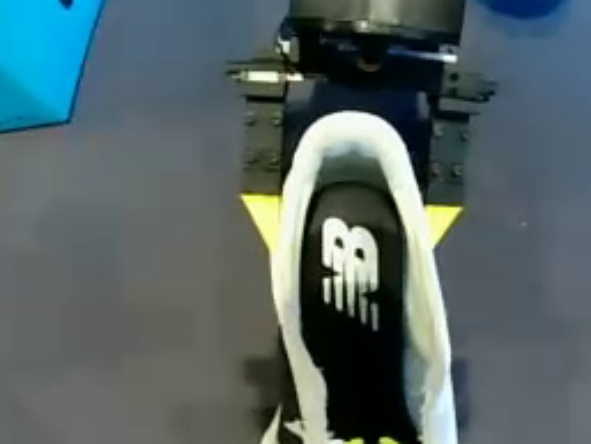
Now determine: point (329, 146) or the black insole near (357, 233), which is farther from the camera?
Between the black insole near (357, 233) and point (329, 146), the one that lies farther from the camera is the black insole near (357, 233).

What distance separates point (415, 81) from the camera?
Relative to the camera, point (415, 81) sits at a depth of 8.8 inches.

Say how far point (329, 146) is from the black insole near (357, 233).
Taking depth into account, point (329, 146) and the black insole near (357, 233) are 2.6 inches apart.

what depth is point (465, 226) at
The camera sees point (465, 226) at a depth of 11.8 inches.

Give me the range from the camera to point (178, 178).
Point (178, 178) lies at roughly 13.0 inches from the camera.

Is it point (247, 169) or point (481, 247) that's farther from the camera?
When point (247, 169) and point (481, 247) are compared by camera distance, the farther is point (481, 247).

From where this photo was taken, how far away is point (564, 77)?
The depth of point (564, 77) is 12.5 inches.

